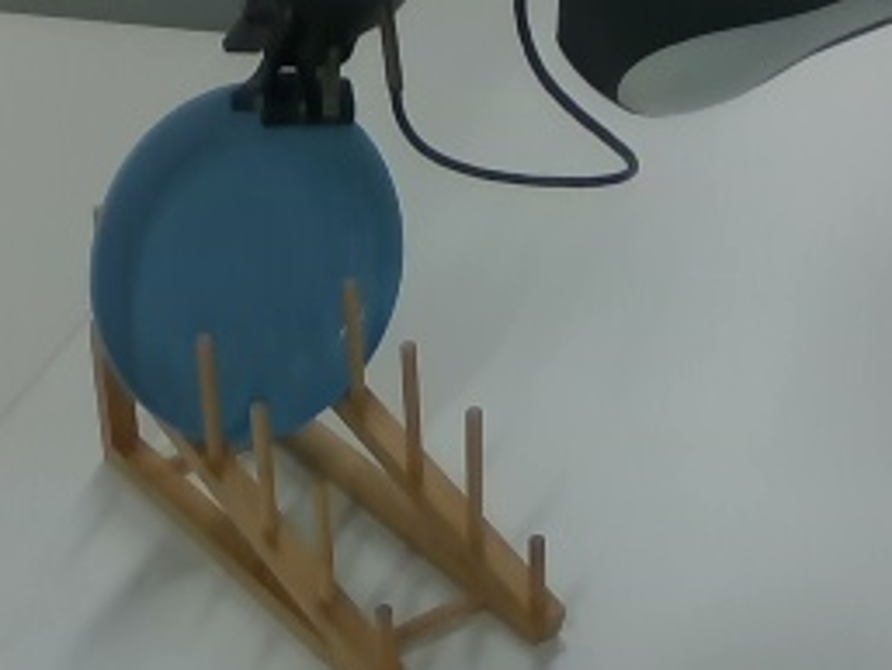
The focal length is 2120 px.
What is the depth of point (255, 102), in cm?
111.4
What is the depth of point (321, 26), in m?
1.017
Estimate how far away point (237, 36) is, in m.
1.133
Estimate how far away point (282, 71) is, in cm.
109.4
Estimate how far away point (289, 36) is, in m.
1.058
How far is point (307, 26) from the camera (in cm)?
103.7
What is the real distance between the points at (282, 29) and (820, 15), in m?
0.290
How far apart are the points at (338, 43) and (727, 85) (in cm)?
22.2
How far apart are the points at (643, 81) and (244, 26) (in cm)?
30.4
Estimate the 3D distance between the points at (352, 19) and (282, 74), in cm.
9.1
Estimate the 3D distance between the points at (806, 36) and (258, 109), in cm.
34.3
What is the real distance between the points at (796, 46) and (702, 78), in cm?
4.1
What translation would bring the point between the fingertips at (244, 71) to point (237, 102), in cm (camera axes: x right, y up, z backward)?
-0.4, -2.0, 1.4
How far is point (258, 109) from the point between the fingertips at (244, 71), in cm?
2.9
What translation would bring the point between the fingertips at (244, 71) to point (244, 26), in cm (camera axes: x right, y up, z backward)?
0.0, 1.9, 2.2
